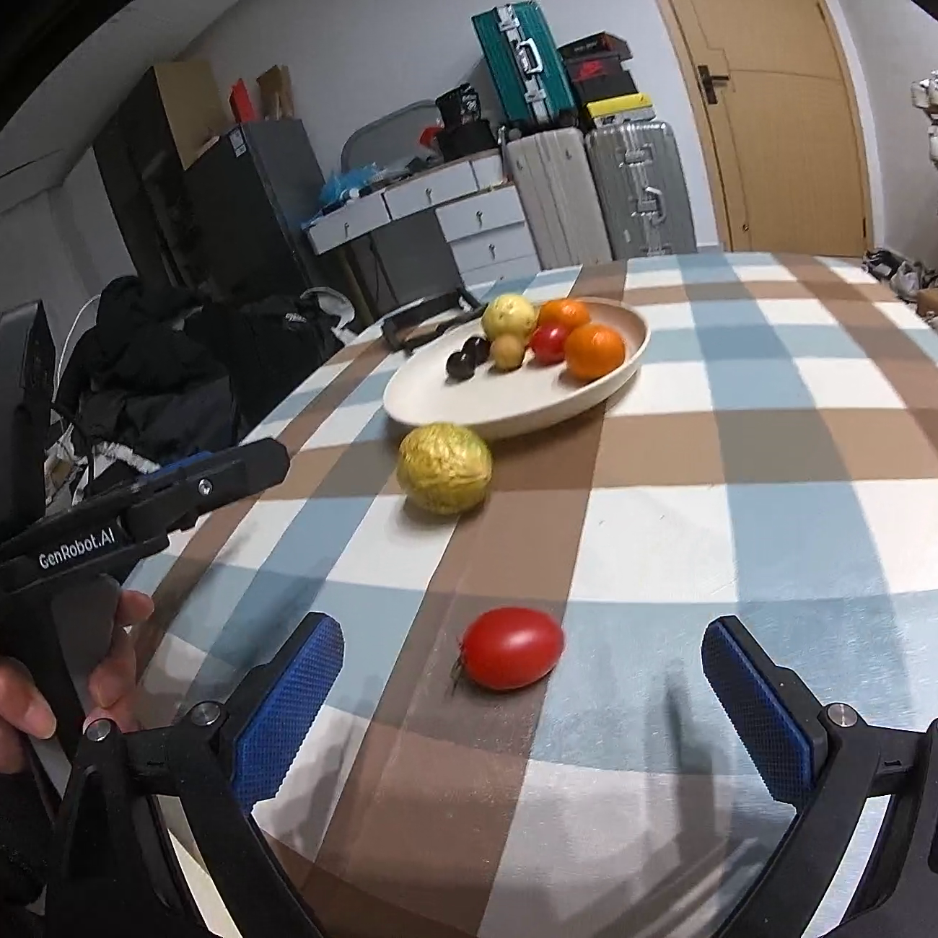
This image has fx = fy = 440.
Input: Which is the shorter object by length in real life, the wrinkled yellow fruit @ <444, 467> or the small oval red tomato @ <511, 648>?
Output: the small oval red tomato
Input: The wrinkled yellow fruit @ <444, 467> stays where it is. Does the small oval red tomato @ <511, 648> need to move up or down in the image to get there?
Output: up
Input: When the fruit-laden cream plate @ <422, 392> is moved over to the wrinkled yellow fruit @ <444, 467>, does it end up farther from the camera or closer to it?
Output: closer
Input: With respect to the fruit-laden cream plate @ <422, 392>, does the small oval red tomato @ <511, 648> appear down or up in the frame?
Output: down
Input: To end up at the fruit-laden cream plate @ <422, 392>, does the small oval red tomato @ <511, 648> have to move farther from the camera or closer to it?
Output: farther
